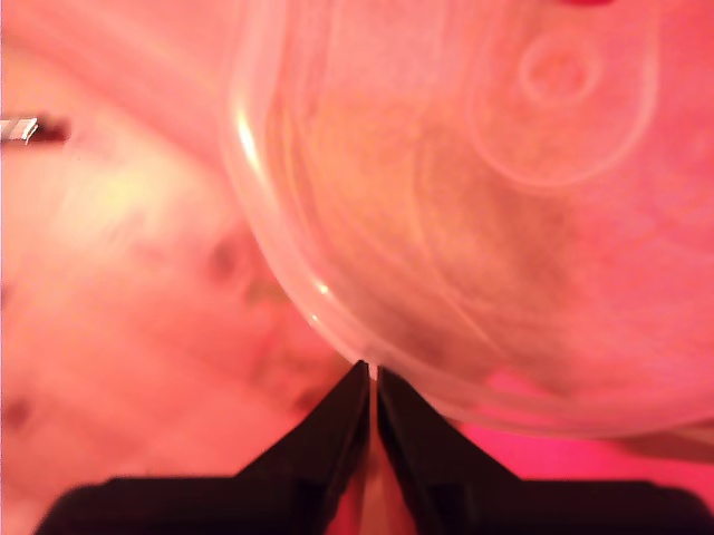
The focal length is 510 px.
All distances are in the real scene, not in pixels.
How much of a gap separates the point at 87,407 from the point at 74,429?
18 mm

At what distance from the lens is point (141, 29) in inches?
13.45

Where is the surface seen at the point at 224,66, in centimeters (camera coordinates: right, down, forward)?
(-8.9, -12.9, 32.6)

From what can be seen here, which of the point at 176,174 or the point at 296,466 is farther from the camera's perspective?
the point at 176,174

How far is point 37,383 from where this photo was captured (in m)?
0.351

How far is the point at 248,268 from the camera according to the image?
12.60 inches

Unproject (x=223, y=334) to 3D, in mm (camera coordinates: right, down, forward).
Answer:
(-89, 43, 322)

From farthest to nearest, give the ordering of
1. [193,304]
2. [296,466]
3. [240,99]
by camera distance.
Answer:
[193,304], [240,99], [296,466]

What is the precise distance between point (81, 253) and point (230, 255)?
0.360 ft

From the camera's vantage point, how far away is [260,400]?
0.315 meters

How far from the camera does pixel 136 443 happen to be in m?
0.333

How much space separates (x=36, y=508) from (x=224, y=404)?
162 mm

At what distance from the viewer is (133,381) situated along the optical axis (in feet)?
1.099

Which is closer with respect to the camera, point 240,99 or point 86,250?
point 240,99

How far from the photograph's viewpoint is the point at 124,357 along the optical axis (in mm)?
337

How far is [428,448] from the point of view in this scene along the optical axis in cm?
8.7

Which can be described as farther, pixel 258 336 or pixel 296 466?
pixel 258 336

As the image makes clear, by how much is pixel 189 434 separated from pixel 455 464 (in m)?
0.284

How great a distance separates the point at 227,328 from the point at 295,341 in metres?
0.046

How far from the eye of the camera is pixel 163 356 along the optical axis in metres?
0.331

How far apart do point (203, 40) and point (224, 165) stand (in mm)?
84

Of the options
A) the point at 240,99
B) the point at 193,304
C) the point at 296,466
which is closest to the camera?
the point at 296,466

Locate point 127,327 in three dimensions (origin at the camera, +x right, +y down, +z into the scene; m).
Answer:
(-0.156, 0.040, 0.338)
